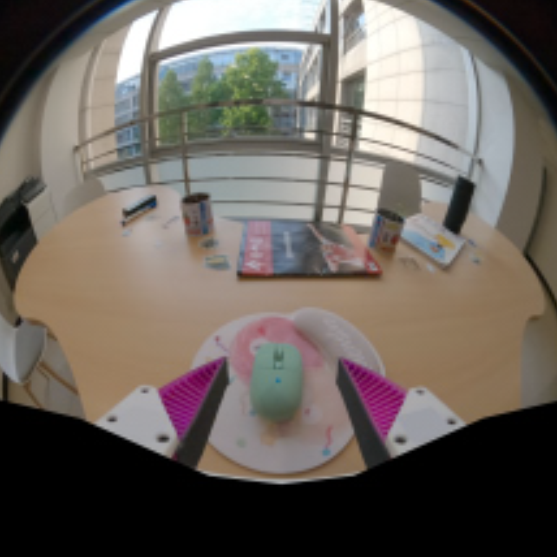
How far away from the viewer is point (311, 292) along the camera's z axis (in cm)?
38.2

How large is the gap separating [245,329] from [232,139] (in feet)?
5.67

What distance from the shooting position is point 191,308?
0.34 meters

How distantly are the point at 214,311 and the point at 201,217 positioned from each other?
9.71 inches

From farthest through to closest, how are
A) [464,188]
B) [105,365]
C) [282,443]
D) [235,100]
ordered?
[235,100]
[464,188]
[105,365]
[282,443]

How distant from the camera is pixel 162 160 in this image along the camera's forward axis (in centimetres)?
159.4

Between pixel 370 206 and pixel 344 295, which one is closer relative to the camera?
pixel 344 295

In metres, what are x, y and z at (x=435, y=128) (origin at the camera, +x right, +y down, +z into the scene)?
(1.857, -1.774, 1.709)

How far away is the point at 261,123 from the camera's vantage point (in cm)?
144.2

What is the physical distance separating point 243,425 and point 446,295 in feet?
1.48

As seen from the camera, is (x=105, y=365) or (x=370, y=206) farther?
(x=370, y=206)

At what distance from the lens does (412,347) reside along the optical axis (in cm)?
29.7

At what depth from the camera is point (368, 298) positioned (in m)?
0.38

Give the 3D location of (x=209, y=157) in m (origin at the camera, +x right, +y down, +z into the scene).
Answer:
(-0.560, -0.976, 1.595)

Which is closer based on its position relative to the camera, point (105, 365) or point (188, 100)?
point (105, 365)

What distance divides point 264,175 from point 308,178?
35.9 centimetres

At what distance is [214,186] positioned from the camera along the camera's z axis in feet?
5.78

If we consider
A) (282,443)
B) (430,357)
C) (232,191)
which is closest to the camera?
(282,443)

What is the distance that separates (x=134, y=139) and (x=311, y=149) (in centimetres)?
163.3

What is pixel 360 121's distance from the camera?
1.32 metres

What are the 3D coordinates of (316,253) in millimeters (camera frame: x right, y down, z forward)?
(77, -50, 459)

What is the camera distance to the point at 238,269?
0.41m

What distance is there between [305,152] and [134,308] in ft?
5.60
